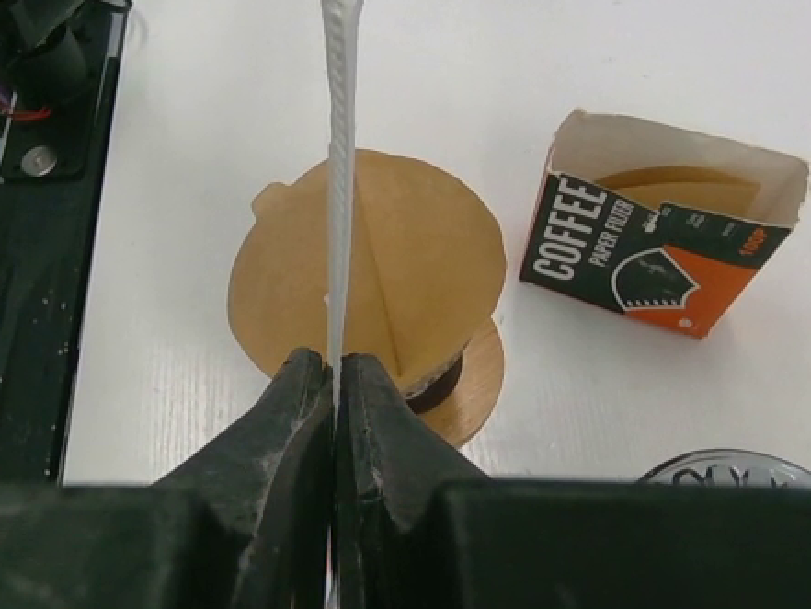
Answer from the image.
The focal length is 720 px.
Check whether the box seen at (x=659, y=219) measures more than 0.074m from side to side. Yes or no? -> yes
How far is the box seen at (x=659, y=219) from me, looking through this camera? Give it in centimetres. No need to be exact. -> 41
